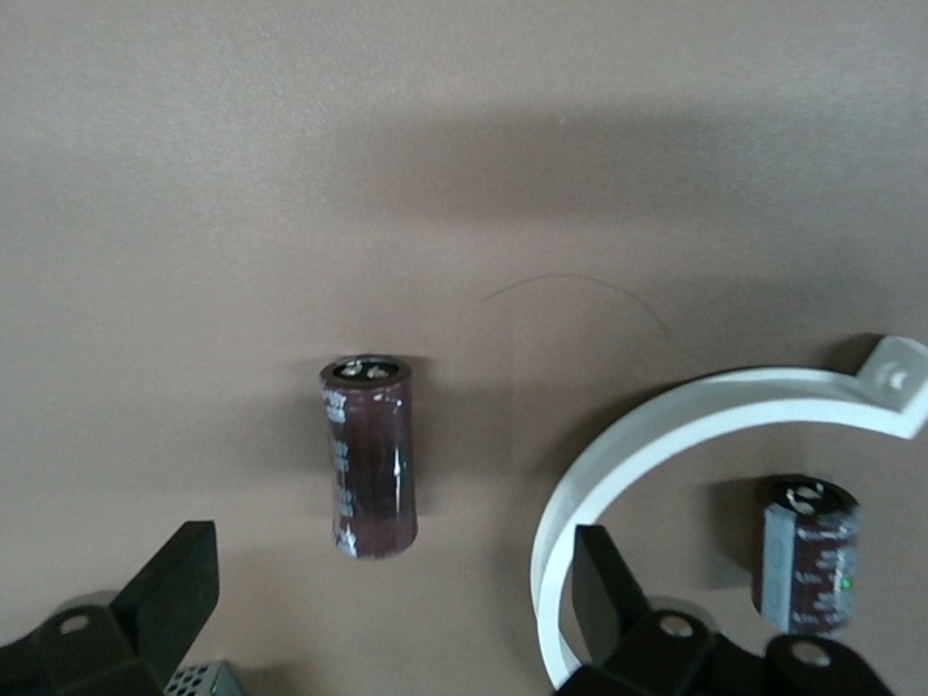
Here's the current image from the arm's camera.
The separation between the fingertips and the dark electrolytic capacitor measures 33 millimetres.
